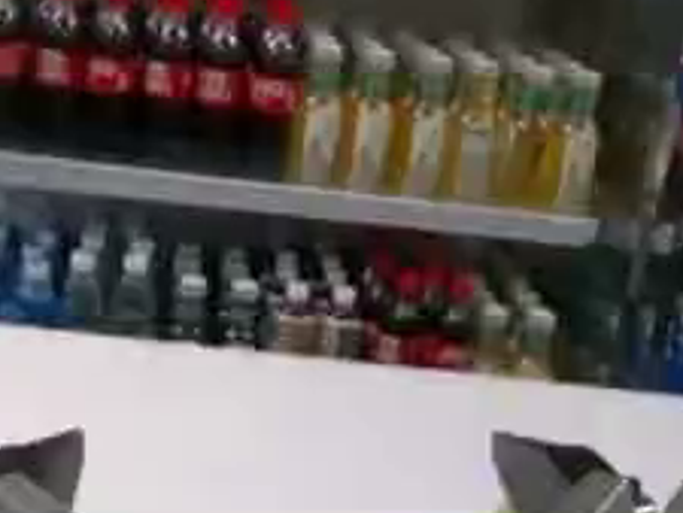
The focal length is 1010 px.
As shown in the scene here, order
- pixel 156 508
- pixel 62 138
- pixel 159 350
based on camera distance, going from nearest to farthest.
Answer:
pixel 156 508 < pixel 159 350 < pixel 62 138

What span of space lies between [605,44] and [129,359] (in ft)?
3.47

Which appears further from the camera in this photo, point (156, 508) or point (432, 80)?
point (432, 80)

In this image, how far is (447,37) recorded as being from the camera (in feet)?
5.39

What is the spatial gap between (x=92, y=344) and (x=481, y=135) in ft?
2.85

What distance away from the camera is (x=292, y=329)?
1.38 metres

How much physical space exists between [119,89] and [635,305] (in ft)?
2.41

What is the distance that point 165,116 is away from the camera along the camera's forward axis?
4.336ft

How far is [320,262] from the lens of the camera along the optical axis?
1528 millimetres

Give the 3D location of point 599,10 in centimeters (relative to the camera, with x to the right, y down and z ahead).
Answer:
(37.1, -36.1, 149.4)

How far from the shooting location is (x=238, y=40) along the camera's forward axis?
1.31 m

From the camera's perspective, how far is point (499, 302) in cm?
155.6

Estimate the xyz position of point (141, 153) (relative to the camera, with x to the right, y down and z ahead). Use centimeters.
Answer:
(-27.2, -13.9, 132.2)

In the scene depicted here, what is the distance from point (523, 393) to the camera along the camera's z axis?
659mm

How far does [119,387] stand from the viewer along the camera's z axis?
570 mm

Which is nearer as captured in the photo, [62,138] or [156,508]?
[156,508]

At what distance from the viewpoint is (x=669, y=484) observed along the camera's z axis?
57.4 cm

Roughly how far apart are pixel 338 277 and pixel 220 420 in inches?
35.97

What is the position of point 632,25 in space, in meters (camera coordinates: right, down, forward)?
(0.391, -0.315, 1.397)

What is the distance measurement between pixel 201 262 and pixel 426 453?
38.23 inches

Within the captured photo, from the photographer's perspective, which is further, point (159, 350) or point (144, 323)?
point (144, 323)

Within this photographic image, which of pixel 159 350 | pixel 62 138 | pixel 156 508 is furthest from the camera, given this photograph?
pixel 62 138

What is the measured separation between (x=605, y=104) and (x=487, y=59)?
18.2cm
